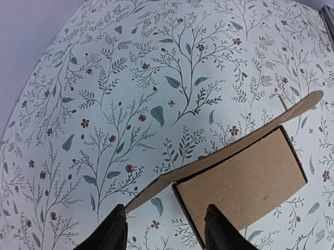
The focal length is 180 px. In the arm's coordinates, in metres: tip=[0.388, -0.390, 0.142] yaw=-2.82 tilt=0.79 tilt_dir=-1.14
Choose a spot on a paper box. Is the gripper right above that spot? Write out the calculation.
Paper box: pixel (245, 182)
Spot straight below the gripper: (177, 196)
Offset right in the picture ≈ 0.059 m
Offset up in the picture ≈ 0.016 m
Picture right, in the arm's axes = (cos(yaw), sin(yaw)) = (cos(-2.82), sin(-2.82)) = (-0.949, -0.316)
Picture up, in the arm's axes = (-sin(yaw), cos(yaw)) = (0.316, -0.949)
Move = offset right × picture right + offset up × picture up = 0.059 × (-0.949, -0.316) + 0.016 × (0.316, -0.949) = (-0.051, -0.034) m
Goal = tip + move = (0.388, -0.390) + (-0.051, -0.034) = (0.337, -0.424) m
Length of the move = √((-0.051)² + (-0.034)²) = 0.061 m
Lined up (within 0.02 m)? 0.061 ≥ 0.02, so no
